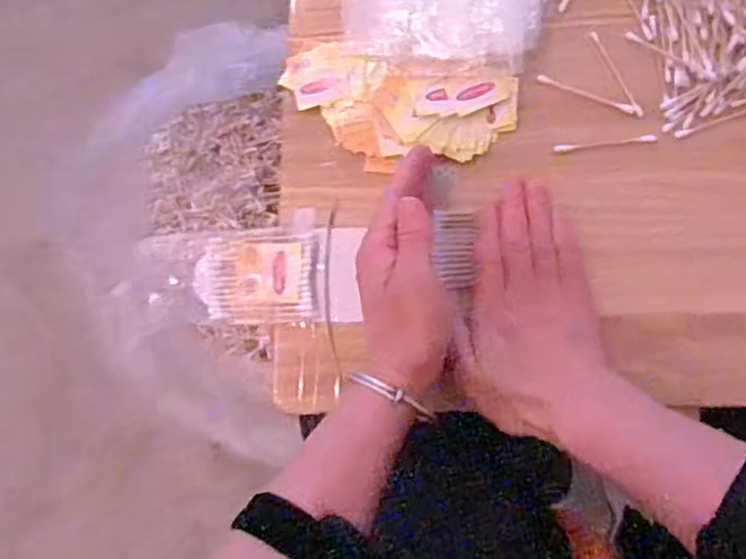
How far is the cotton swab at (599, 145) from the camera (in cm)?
47.1
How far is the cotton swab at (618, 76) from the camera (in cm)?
48.1
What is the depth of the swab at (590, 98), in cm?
47.8
